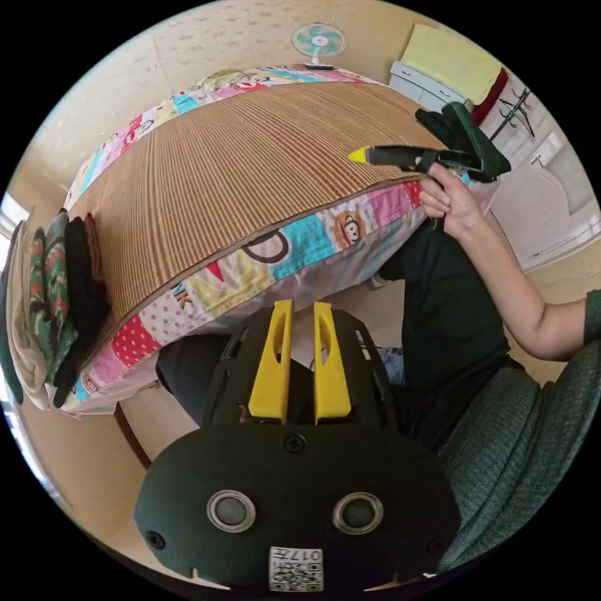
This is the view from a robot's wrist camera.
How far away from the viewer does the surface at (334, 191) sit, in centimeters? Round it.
About 30 centimeters from the camera.
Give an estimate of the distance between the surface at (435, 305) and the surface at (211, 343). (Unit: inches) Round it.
~20 inches
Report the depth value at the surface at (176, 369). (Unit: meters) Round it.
The depth is 0.27 meters.
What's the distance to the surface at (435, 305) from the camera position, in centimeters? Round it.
Estimated at 36 centimeters.
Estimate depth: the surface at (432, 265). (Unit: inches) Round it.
It's 15 inches away.
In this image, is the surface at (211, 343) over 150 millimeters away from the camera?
Yes
